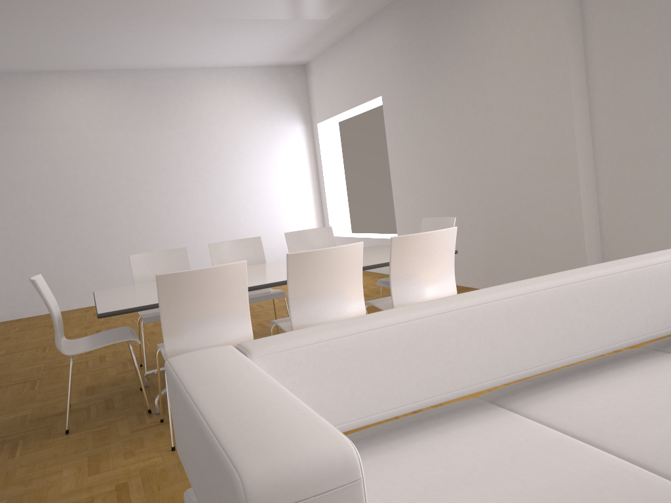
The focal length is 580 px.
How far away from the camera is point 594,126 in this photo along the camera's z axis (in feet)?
16.2

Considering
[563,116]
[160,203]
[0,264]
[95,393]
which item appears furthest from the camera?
[160,203]

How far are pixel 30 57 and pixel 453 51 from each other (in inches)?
217

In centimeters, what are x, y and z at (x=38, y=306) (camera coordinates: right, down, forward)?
(-433, 98, 846)

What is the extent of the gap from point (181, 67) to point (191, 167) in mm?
1570

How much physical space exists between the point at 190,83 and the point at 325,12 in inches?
132

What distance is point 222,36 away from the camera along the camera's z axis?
25.5ft

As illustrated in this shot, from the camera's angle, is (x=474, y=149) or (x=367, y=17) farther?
(x=367, y=17)

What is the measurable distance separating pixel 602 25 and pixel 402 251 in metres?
2.79

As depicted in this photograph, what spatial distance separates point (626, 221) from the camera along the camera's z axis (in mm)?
4757

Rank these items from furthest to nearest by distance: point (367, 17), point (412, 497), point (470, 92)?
point (367, 17)
point (470, 92)
point (412, 497)

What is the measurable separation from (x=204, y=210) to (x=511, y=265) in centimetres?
530

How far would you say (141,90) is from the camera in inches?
353

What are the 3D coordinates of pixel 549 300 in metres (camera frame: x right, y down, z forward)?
(0.67, 0.19, 1.81)

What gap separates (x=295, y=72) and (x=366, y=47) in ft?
7.58

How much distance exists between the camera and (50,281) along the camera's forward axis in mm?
8513

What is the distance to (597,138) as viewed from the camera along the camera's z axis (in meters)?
4.90

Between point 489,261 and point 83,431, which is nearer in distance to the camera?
point 83,431

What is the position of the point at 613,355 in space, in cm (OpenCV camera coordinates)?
(100, 42, 209)

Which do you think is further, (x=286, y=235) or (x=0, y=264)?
(x=0, y=264)

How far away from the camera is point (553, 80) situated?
502 cm

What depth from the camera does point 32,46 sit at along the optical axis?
7.21m

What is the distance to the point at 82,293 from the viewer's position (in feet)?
28.5
